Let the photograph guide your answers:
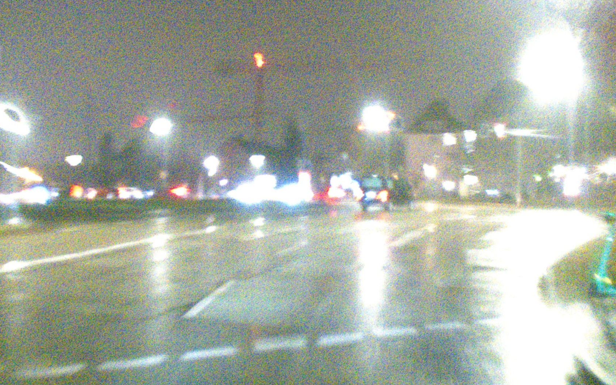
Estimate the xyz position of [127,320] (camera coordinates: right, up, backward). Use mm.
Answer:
(-1989, -1352, -6531)

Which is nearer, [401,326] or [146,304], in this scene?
[401,326]

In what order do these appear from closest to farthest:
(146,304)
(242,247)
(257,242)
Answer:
(146,304), (242,247), (257,242)

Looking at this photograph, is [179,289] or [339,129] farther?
[339,129]

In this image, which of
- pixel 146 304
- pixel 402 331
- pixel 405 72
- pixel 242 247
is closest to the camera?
pixel 402 331

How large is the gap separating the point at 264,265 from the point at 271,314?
4.24 m

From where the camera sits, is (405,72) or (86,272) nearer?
(86,272)

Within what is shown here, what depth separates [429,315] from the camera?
23.6 ft

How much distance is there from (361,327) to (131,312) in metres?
2.71

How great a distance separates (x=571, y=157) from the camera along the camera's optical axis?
4600 centimetres

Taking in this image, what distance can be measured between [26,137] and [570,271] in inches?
956

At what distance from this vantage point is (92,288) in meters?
8.26

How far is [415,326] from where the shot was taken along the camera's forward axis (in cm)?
652

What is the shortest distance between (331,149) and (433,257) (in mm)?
33099

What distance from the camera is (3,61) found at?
16428 mm

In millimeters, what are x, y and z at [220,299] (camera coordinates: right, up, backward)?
(-1160, -1344, -7797)

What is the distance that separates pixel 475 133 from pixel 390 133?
688 centimetres

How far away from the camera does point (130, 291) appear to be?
327 inches

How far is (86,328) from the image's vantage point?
6.33m

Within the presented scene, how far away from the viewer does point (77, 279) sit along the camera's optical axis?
906cm

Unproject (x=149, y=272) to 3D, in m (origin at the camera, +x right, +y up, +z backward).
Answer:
(-2.69, -1.30, -10.06)

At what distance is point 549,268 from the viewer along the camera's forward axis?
10.6m

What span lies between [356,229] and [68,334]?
47.1ft
